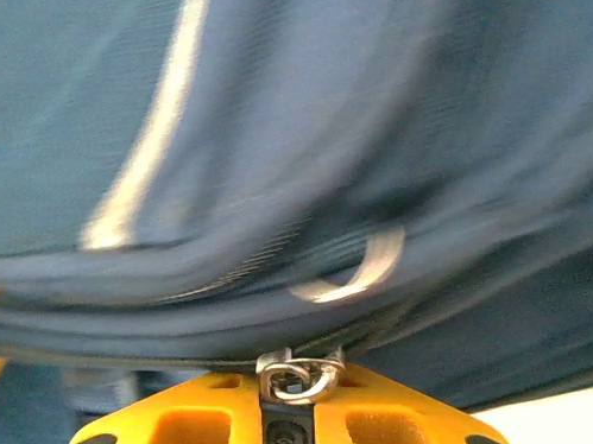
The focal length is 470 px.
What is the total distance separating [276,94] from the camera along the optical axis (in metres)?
0.084

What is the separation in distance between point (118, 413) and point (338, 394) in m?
0.034

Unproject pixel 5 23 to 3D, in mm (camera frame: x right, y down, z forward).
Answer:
(-86, -59, 135)

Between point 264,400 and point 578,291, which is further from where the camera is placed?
point 578,291

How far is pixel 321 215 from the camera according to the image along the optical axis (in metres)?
0.080

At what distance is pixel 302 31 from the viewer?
8.4 cm

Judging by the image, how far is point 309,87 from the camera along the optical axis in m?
0.082

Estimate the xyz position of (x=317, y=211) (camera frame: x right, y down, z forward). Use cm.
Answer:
(0.4, -0.2, 7.9)

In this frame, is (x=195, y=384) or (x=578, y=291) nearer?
(x=195, y=384)

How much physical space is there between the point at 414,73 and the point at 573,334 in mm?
85

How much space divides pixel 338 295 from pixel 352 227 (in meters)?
0.012

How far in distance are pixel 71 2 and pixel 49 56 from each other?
0.017m

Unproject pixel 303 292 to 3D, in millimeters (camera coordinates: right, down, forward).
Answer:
(1, 12, 81)

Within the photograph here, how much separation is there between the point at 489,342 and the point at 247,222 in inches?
3.01

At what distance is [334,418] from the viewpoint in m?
0.069

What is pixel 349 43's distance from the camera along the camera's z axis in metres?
0.081

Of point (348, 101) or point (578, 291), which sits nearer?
point (348, 101)

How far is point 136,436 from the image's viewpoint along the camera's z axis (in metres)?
0.064

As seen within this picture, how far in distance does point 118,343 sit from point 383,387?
5.3 cm

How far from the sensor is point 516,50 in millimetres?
84

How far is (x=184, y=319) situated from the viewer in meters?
0.087
